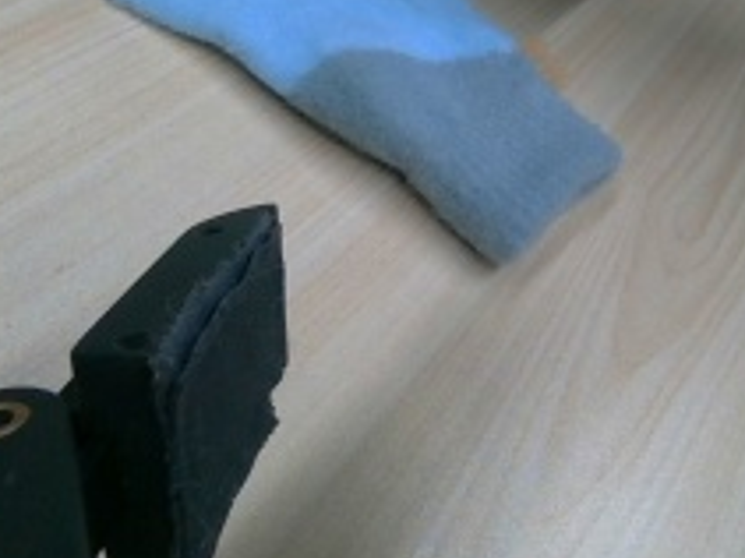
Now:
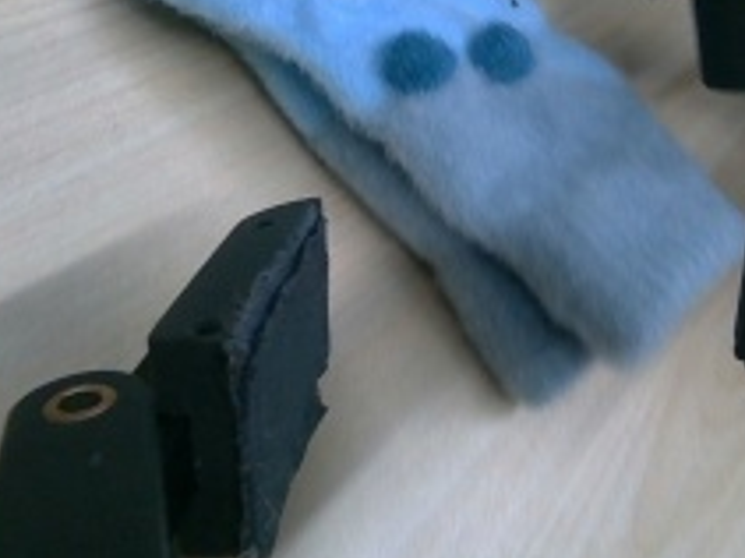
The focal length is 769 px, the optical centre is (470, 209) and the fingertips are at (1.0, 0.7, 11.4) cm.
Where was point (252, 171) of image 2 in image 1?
[250, 131]
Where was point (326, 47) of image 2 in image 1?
[267, 44]
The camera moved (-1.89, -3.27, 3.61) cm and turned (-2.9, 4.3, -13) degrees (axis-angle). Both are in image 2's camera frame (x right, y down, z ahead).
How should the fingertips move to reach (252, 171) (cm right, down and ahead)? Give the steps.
Match in image 1: (250, 131)
Lens distortion: small
Corrected for the turn = (250, 131) rotated by (2.9, -4.3, 13) degrees = (213, 34)
Shift in y = 34 - 171 = -137 px
Pixels from centre = 34 - 209 = -175 px
Depth = (focal length × move down - pixels from centre × move ahead) / shift = (769 × (-3.27) - (-175) × 3.61) / (-137) = (-2514.63 - (-631.75)) / (-137) = -1882.88 / (-137) = 13.7 cm
Right of the camera = (x - centre x) × depth / focal length = (252 - 470) × 13.7 / 769 = -3.9 cm
Down from the camera = (y - centre y) × depth / focal length = (171 - 209) × 13.7 / 769 = -0.7 cm
From the fingertips = (right, down, depth) - fingertips = (-3.9, -0.7, 13.7) - (1.0, 0.7, 11.4) = (-4.9, -1.4, 2.3) cm
Between the fingers? no
